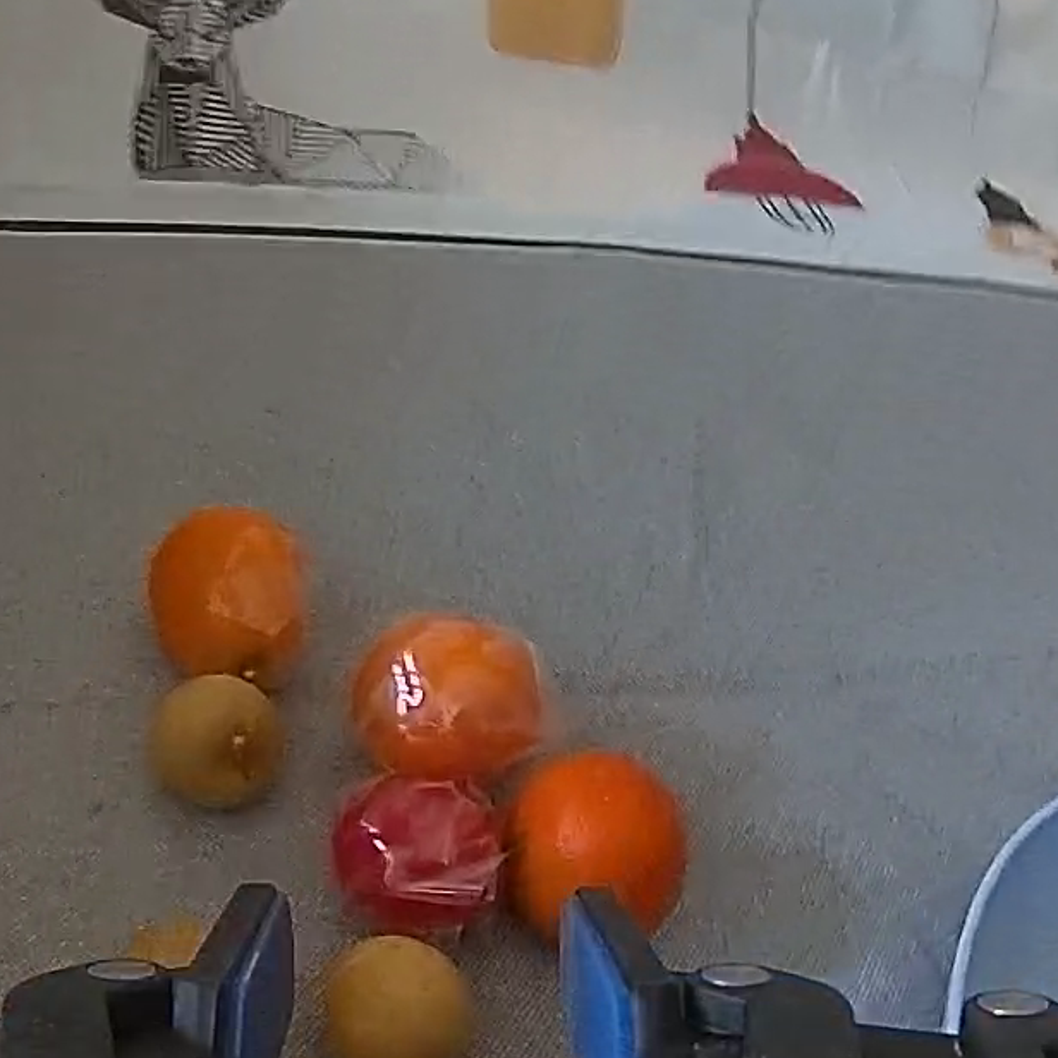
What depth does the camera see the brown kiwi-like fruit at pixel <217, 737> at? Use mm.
Around 244 mm.
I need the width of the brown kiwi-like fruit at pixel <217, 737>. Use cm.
Around 3 cm.
